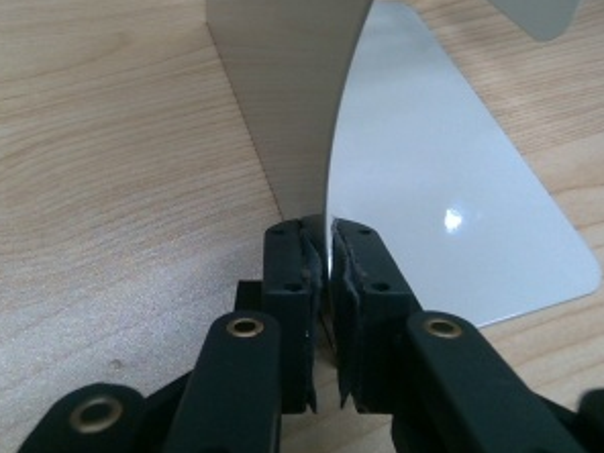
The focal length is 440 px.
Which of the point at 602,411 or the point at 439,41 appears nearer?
the point at 602,411

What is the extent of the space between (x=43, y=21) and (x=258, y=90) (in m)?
0.100

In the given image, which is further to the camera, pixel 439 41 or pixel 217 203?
pixel 439 41

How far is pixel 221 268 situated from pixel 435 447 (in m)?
0.068

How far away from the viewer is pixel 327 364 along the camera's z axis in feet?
0.299

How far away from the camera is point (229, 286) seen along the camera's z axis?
0.111m

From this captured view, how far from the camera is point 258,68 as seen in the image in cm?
10.5

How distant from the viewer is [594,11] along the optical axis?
0.214 m

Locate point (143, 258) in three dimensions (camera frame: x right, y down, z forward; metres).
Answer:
(-0.041, 0.008, 0.111)

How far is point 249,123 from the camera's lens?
13.6cm

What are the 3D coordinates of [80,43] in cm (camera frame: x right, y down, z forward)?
(-7.7, -6.4, 15.0)

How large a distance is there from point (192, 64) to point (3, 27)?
6.7 centimetres

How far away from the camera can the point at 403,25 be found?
0.602 ft

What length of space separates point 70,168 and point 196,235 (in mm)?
42

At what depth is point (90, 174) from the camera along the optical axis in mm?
122

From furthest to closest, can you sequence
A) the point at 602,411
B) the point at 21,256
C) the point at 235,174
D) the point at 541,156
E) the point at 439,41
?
the point at 439,41, the point at 541,156, the point at 235,174, the point at 21,256, the point at 602,411

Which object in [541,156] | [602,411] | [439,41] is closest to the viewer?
[602,411]

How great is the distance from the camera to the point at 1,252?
10.6cm

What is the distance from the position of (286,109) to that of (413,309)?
4.8 cm

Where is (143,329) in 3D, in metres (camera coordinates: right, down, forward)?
(-0.037, 0.024, 0.102)

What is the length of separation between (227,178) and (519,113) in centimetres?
11.0

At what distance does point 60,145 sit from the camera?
0.411 ft

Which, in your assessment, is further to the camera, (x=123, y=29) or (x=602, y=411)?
(x=123, y=29)
